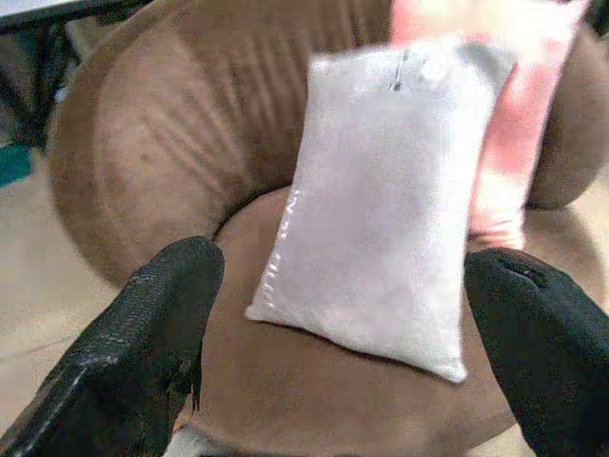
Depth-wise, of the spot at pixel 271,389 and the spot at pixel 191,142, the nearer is the spot at pixel 271,389.
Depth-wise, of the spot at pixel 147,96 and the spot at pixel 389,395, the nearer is the spot at pixel 389,395.
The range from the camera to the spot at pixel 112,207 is 531 millimeters.
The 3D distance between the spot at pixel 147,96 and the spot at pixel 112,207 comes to 184 millimeters.
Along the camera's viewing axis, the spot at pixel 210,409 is 513 millimeters out.
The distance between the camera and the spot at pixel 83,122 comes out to 541 millimeters.
